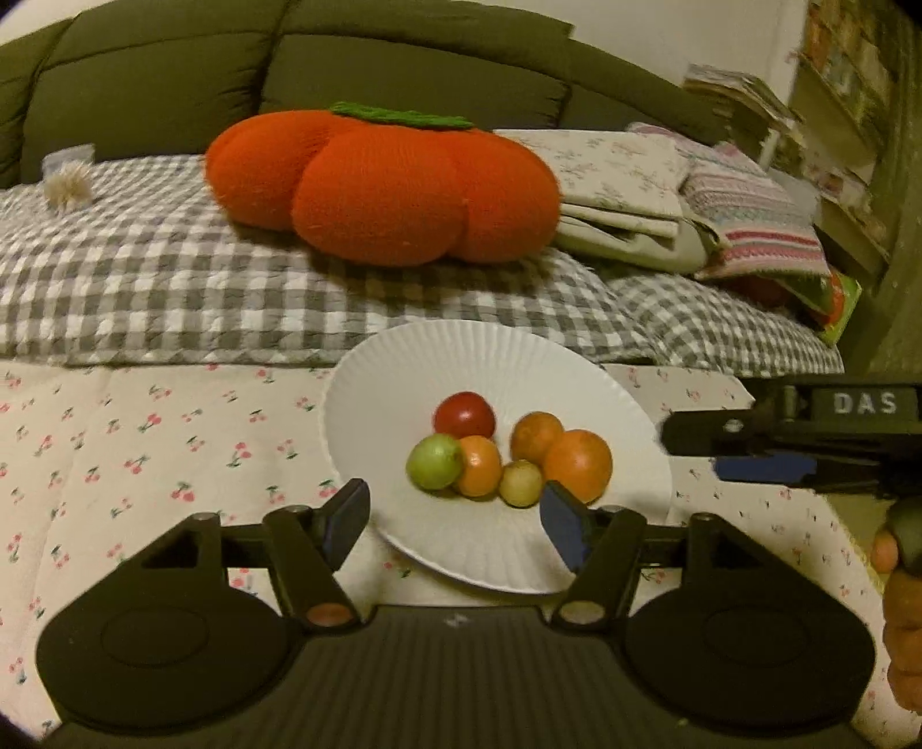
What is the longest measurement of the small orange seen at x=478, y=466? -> 1.4 inches
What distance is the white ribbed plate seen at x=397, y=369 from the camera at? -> 10.9 inches
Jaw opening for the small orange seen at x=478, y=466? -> 0.8 inches
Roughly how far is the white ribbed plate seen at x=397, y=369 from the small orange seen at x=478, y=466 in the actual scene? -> 3.5 inches
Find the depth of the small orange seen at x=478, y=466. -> 8.9 inches
